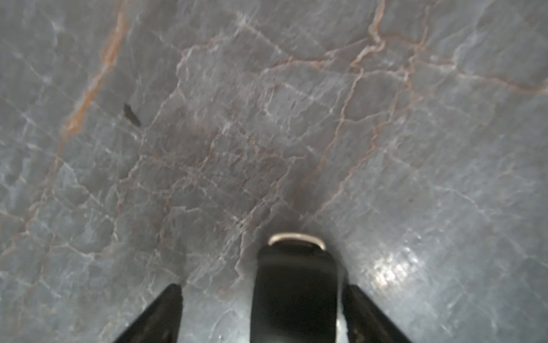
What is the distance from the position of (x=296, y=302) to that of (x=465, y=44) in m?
0.109

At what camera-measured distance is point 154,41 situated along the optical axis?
8.7 cm

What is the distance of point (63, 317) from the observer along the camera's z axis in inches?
4.08

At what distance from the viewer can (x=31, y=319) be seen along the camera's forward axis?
104 mm

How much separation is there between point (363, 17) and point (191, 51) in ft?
0.224

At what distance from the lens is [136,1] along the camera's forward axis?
8.6 cm

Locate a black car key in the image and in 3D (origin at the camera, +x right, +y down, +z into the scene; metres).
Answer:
[295,295], at (0.008, 0.042, 0.081)

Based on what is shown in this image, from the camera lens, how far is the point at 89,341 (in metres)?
0.105

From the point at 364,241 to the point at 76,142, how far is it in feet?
0.428

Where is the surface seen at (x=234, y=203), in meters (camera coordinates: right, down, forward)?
(-0.017, 0.013, 0.095)

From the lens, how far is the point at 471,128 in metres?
0.089

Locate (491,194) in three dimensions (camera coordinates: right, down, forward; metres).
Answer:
(0.086, 0.008, 0.092)

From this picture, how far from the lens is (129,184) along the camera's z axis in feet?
0.312

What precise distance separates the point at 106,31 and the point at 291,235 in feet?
0.361

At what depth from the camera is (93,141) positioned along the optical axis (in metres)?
0.093
